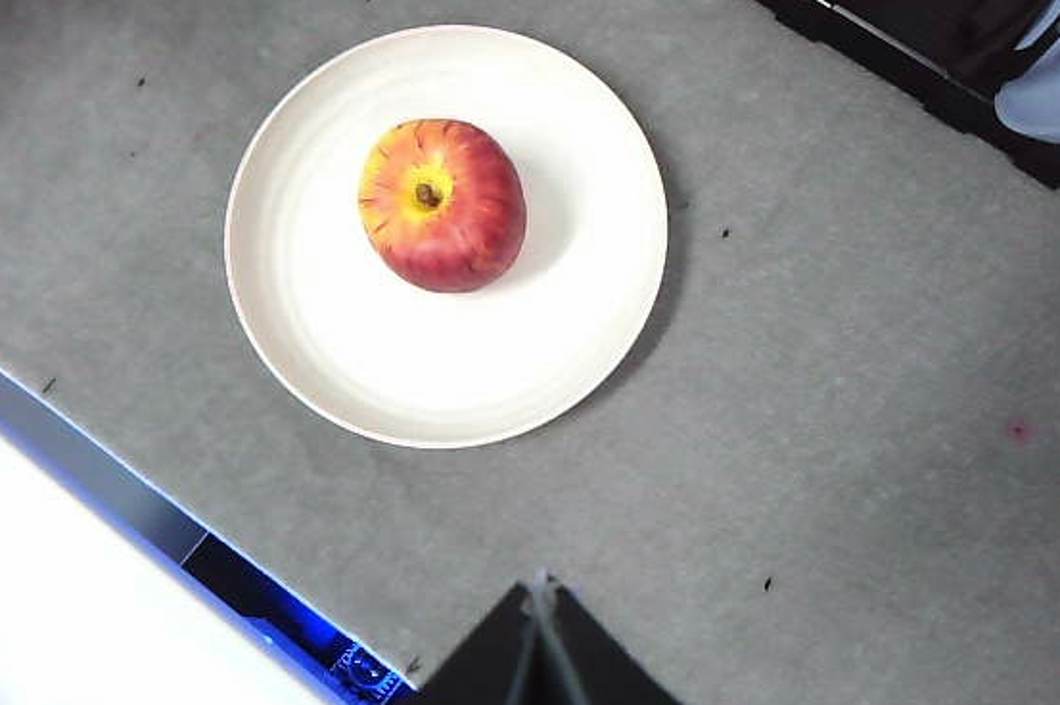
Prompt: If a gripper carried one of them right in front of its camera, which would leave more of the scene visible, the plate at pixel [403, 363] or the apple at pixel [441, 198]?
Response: The apple.

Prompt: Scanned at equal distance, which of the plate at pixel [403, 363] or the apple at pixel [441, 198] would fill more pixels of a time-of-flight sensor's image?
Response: The plate.

